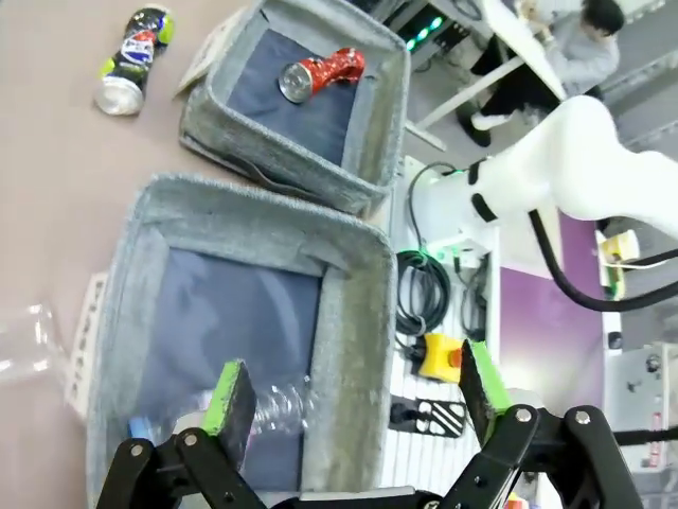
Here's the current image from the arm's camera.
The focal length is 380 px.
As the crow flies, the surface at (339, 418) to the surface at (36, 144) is 401 millimeters.
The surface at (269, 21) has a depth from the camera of 466 millimeters.
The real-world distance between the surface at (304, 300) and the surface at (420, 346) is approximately 327 millimeters.
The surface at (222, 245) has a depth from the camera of 355 millimeters.
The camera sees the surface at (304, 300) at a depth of 399 millimeters.
